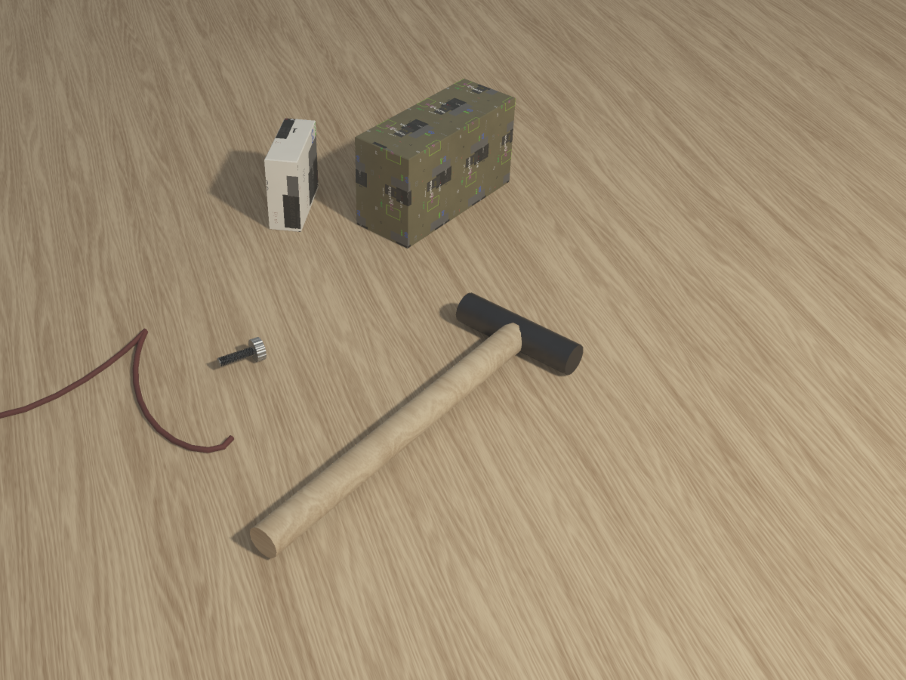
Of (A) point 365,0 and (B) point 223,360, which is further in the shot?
(A) point 365,0

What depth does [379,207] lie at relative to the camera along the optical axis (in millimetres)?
1058

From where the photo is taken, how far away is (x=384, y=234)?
1.072m

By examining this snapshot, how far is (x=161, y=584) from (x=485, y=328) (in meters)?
0.342

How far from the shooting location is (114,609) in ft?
2.391

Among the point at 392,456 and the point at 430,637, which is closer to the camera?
the point at 430,637

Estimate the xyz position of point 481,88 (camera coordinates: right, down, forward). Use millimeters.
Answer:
(28, -245, 1116)

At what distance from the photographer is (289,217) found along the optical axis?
1.068 meters

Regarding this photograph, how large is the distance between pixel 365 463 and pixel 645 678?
241mm

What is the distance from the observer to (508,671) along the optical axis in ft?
2.306

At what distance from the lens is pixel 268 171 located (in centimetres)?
104.0

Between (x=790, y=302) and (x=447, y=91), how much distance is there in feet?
1.248

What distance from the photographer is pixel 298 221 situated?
107.0 centimetres

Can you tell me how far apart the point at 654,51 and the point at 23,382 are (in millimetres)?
881

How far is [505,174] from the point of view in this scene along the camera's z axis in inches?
45.28

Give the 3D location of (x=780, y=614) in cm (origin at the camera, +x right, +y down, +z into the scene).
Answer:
(21.3, 17.8, 74.4)
